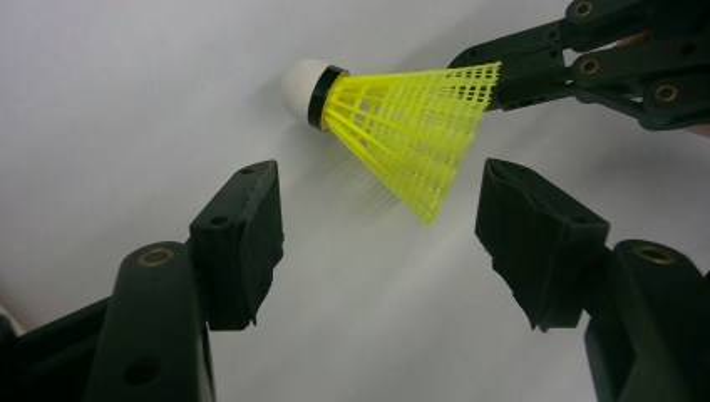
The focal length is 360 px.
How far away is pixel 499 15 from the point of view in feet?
0.687

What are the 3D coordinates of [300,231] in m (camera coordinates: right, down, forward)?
(-0.026, 0.015, 0.177)

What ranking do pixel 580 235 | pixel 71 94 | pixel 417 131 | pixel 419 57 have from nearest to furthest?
pixel 580 235 → pixel 417 131 → pixel 71 94 → pixel 419 57

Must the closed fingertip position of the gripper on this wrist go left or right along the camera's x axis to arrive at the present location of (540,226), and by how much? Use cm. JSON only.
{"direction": "right", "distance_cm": 3.1}

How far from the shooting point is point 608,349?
6.6 cm

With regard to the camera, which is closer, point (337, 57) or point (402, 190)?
point (402, 190)

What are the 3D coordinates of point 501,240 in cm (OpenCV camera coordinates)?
(3.9, 1.0, 9.6)

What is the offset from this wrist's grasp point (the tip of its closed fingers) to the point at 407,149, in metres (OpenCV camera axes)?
(0.008, -0.019, 0.011)

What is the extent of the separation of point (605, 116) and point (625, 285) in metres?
0.197

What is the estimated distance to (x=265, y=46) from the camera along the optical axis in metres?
0.182

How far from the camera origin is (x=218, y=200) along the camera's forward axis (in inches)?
3.34

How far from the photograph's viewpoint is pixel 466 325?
18.8 cm

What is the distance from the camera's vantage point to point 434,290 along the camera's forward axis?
187 millimetres

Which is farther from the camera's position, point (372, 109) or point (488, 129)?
point (488, 129)

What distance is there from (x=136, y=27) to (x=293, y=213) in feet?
0.377

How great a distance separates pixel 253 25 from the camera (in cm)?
18.1

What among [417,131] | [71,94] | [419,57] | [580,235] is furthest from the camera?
[419,57]

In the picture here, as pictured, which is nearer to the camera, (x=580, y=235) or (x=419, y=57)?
(x=580, y=235)

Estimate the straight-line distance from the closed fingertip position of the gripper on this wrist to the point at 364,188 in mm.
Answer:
74

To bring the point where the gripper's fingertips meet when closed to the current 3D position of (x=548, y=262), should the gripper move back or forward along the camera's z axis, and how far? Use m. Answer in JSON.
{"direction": "back", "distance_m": 0.034}

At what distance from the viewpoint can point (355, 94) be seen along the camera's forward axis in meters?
0.137

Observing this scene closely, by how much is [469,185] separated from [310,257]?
93 millimetres

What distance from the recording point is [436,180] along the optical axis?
0.124m

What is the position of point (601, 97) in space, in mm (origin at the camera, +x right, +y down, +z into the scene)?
(82, -35, 121)

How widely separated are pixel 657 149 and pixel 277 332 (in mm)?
248

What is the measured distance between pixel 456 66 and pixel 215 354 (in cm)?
16.1

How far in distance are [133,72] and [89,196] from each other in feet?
0.198
